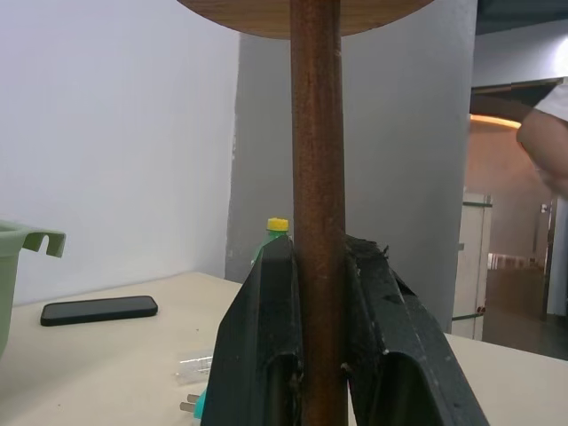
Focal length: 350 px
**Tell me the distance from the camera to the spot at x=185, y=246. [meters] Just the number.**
0.754

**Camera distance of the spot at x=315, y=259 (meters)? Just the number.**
0.076

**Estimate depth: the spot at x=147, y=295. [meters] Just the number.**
0.595

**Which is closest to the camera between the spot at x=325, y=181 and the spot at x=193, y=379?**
spot at x=325, y=181

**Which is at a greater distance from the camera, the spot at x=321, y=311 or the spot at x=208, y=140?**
spot at x=208, y=140

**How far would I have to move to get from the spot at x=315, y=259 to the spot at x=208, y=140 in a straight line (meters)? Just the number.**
0.752

